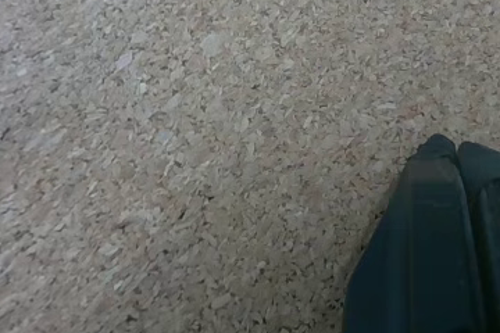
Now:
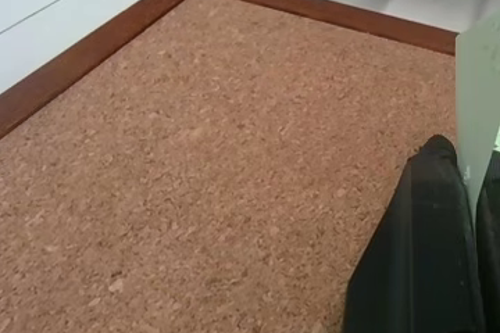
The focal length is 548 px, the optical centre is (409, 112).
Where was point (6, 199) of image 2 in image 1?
out of view
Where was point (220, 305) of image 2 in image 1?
out of view
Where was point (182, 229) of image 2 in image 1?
out of view
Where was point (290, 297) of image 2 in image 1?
out of view
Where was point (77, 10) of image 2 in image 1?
out of view
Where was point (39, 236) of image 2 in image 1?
out of view
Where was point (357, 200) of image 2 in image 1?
out of view
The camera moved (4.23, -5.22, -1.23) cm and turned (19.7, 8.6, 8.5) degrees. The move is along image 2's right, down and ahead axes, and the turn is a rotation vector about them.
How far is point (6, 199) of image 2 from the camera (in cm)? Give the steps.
In image 1: out of view, so can't triangulate
Estimated depth ≈ 17.7 cm
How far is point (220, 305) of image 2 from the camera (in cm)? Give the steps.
In image 1: out of view, so can't triangulate
Estimated depth ≈ 15.6 cm
